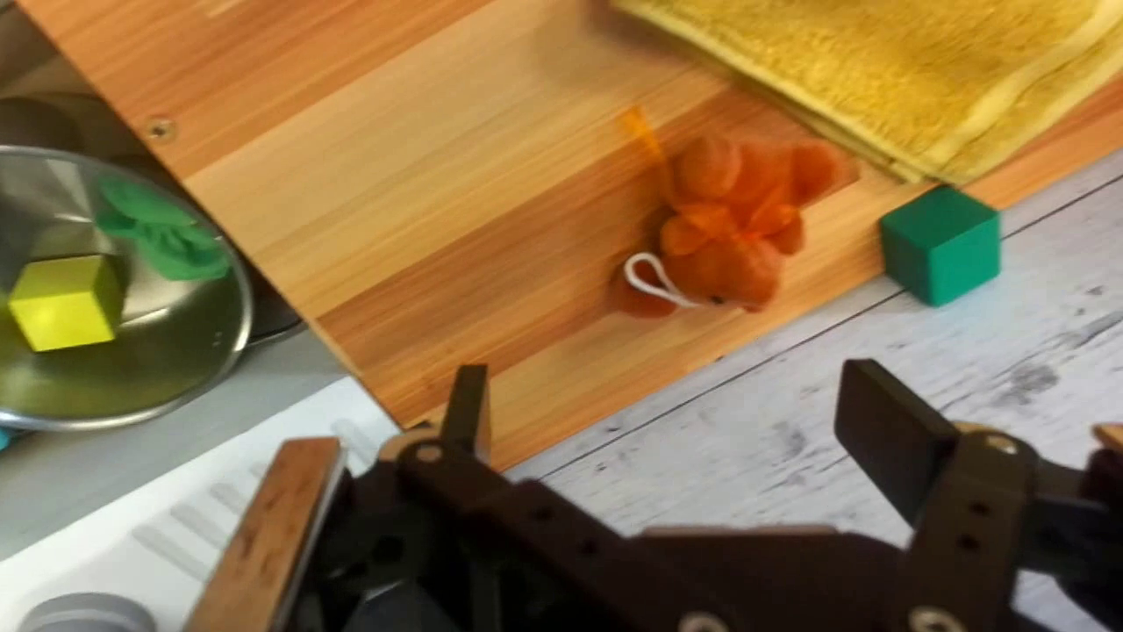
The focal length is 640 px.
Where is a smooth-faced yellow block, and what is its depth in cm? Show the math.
Location: (67, 299)
Edge pixels: (60, 259), (72, 345)
Size in the image = √((72 - 60)² + (345 - 259)²) = 87 px
Physical size ≈ 3.8 cm
Distance = focal length · physical size / size in the image = 640 · 3.8 / 87 = 28.0 cm
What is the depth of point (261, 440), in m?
0.247
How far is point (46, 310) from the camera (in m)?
0.267
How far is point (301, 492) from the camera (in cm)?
10.0
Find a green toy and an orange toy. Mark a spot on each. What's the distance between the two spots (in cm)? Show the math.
Green toy: pixel (941, 235), depth ≈ 23.8 cm
Orange toy: pixel (739, 185), depth ≈ 20.2 cm
Difference in the image plane ≈ 8.6 cm
Depth difference = 23.8 - 20.2 = 3.6 cm
Straight-line distance = √(difference in the image plane² + depth difference²) = √(8.6² + 3.6²) = 9.3 cm
